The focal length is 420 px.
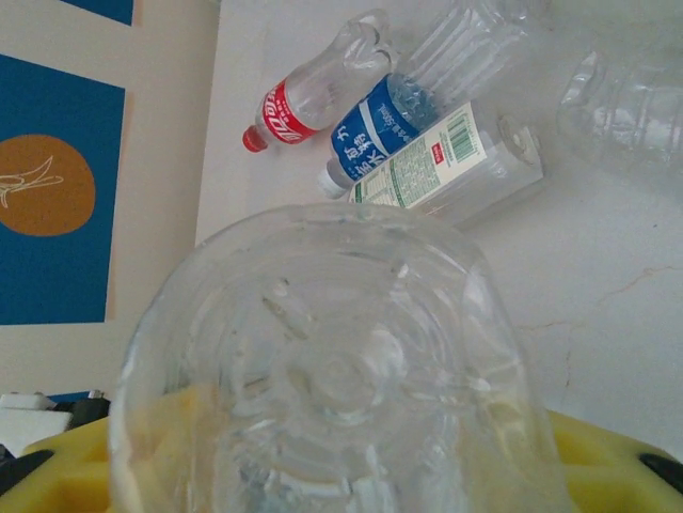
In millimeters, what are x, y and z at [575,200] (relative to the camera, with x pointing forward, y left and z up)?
(243, -138, 33)

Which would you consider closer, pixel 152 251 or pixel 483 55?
pixel 483 55

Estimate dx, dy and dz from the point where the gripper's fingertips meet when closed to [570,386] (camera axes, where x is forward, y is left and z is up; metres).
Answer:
(0.145, -0.131, -0.041)

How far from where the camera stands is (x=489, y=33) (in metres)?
0.27

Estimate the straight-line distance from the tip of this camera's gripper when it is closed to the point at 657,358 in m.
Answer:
0.20

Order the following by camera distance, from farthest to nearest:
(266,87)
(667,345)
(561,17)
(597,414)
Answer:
1. (266,87)
2. (561,17)
3. (597,414)
4. (667,345)

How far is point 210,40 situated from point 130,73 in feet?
0.56

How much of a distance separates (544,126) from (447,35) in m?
0.09

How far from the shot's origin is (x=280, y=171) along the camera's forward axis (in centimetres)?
52.5

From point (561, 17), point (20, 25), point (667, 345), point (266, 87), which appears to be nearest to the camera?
point (667, 345)

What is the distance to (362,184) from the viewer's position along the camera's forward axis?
0.30 meters

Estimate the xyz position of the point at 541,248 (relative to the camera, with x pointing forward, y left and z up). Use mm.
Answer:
(258, -125, 5)

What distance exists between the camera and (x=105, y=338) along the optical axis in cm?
74.1

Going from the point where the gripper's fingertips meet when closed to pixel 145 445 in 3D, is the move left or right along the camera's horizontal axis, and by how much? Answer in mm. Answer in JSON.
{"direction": "left", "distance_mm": 34}

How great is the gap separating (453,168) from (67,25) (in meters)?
0.73

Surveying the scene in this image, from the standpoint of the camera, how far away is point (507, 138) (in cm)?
23.4

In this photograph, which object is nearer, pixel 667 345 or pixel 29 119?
pixel 667 345

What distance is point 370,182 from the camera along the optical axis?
0.963 feet

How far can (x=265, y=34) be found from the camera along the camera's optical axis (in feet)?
1.94

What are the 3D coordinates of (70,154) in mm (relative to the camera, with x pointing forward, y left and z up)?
(685, 443, 168)

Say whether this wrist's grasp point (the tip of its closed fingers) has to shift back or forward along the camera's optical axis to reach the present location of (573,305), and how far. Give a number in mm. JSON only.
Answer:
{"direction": "forward", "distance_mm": 147}

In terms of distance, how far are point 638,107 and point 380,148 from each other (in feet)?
0.51

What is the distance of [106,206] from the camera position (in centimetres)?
72.3

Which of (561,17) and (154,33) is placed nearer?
(561,17)

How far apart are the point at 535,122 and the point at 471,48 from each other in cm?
6.6

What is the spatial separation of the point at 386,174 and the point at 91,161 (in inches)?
24.70

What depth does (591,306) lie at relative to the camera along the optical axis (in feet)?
0.77
